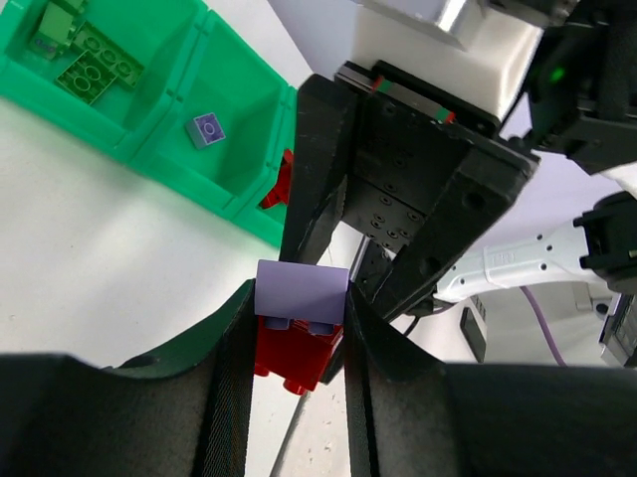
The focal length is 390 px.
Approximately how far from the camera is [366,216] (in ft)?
0.635

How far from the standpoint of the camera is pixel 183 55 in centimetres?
36.0

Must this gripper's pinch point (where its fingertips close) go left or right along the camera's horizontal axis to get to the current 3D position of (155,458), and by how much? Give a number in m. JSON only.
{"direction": "left", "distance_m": 0.019}

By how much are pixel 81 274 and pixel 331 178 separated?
0.922ft

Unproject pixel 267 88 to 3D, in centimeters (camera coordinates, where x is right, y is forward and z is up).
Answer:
(-6.0, 47.1, 18.5)

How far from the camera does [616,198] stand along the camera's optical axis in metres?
0.388

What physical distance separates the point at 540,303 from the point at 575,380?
1251 mm

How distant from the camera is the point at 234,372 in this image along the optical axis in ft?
0.321

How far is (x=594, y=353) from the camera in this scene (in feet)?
3.743

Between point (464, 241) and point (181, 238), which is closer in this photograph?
point (464, 241)

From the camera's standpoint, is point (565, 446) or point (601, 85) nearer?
point (565, 446)

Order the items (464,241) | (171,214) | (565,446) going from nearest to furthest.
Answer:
(565,446)
(464,241)
(171,214)

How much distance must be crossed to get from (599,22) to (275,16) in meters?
0.550

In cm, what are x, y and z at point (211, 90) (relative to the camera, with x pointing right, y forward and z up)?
(-12.9, 47.4, 18.4)

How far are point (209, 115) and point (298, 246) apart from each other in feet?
1.080

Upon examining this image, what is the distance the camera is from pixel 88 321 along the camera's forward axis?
332 millimetres

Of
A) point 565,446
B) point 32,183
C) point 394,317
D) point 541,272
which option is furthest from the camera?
point 541,272

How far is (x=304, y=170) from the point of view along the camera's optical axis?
6.05 inches

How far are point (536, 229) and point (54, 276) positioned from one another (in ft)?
2.659

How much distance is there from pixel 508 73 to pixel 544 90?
0.317 feet

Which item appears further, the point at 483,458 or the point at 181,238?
the point at 181,238

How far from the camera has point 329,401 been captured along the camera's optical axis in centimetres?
54.3

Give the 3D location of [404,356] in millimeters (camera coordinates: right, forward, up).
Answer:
(18, 79, -24)

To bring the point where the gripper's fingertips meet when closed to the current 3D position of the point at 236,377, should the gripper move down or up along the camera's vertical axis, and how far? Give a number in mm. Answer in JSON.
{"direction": "down", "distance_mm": 17}

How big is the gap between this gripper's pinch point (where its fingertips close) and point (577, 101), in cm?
15.5

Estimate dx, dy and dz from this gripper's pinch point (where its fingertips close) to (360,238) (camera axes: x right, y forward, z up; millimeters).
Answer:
(83, 541, 21)

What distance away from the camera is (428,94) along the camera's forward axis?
132 millimetres
